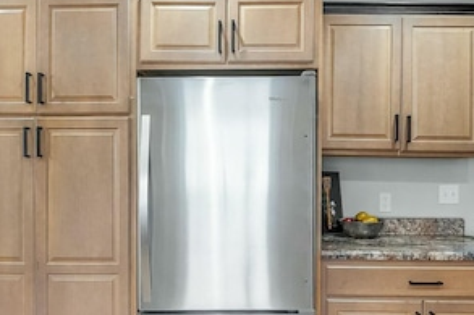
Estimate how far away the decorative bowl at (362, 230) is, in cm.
268.4
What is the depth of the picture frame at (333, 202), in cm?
287.1
